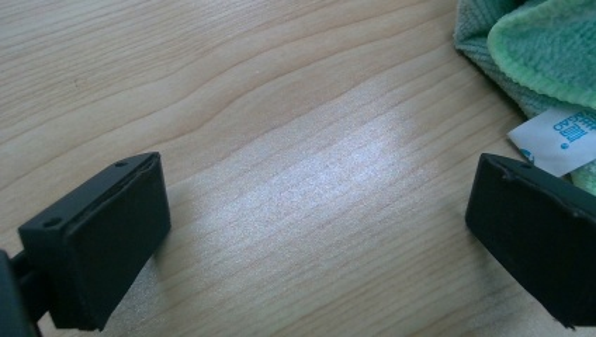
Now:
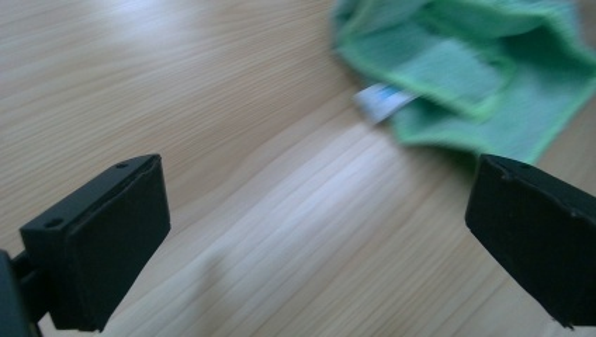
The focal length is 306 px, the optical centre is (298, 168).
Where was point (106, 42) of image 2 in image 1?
out of view
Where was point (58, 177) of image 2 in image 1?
out of view
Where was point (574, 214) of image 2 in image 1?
on the gripper
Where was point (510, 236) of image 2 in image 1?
on the gripper
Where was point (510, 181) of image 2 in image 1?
on the gripper
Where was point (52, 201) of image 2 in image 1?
out of view
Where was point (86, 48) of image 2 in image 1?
out of view
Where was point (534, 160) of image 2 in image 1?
out of view
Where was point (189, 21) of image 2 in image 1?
out of view
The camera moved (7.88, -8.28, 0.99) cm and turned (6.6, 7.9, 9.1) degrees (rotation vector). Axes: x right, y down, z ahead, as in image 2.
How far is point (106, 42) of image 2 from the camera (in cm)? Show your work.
In image 1: out of view, so can't triangulate
Depth ≈ 18.9 cm
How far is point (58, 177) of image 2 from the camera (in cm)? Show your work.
In image 1: out of view, so can't triangulate
Depth ≈ 14.3 cm
